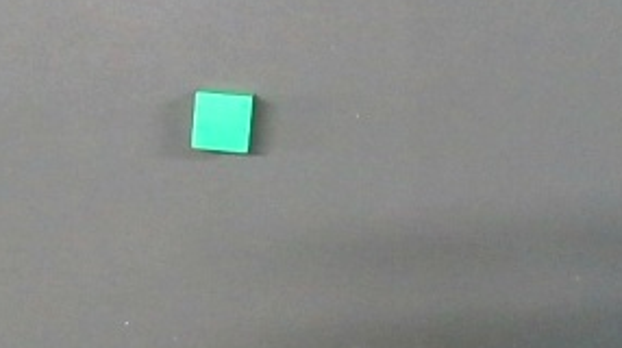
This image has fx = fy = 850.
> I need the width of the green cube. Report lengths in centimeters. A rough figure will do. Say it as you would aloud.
Four centimetres
